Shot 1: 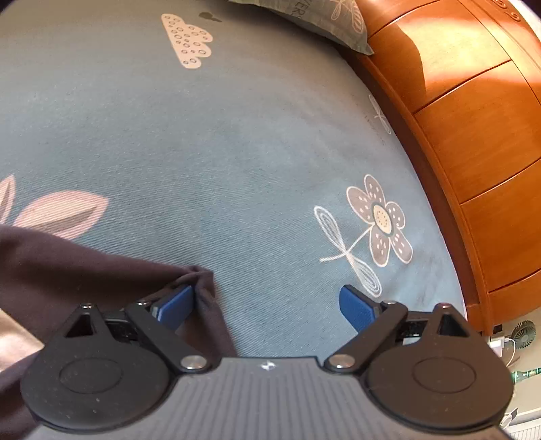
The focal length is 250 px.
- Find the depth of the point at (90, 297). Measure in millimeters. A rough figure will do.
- I'd estimate 110 millimetres.
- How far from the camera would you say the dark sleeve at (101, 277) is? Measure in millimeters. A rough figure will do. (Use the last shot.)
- Looks like 114 millimetres.
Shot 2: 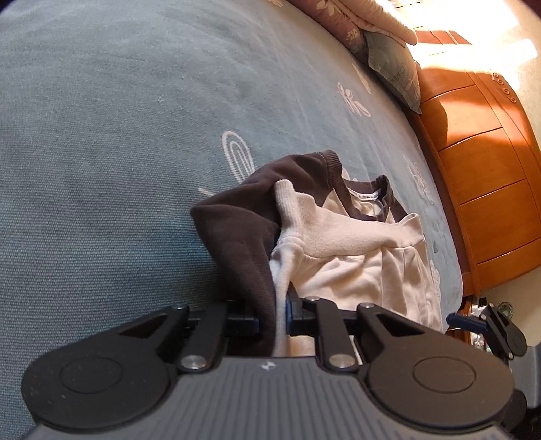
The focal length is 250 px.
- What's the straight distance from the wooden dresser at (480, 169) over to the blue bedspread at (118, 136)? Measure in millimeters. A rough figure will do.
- Estimated: 1197 millimetres.
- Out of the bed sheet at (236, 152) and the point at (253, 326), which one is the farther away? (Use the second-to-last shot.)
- I think the bed sheet at (236, 152).
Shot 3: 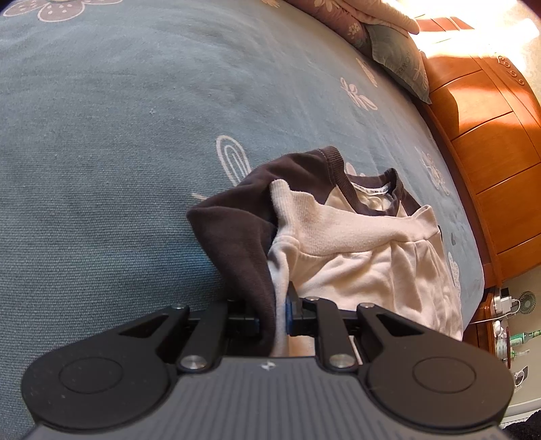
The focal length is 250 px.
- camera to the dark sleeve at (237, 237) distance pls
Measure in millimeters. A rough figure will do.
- Roughly 117 millimetres from the viewpoint.
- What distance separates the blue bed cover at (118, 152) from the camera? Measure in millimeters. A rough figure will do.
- About 131 millimetres.
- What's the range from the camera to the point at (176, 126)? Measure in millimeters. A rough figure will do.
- About 163 millimetres.
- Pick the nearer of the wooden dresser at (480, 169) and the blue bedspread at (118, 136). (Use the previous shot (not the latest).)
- Looks like the blue bedspread.
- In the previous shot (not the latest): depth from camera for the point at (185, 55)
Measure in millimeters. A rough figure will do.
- The camera is 178 millimetres from the point at (185, 55).
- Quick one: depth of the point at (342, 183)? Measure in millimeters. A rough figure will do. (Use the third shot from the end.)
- Its depth is about 307 millimetres.
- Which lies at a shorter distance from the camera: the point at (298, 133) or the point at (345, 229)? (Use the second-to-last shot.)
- Should be the point at (345, 229).
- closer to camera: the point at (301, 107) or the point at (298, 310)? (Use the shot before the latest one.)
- The point at (298, 310) is closer to the camera.
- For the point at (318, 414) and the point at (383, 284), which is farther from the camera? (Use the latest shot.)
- Probably the point at (383, 284).
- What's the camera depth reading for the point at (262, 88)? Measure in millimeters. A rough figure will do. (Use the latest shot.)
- About 250 millimetres from the camera.
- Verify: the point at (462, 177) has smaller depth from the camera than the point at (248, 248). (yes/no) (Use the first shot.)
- no
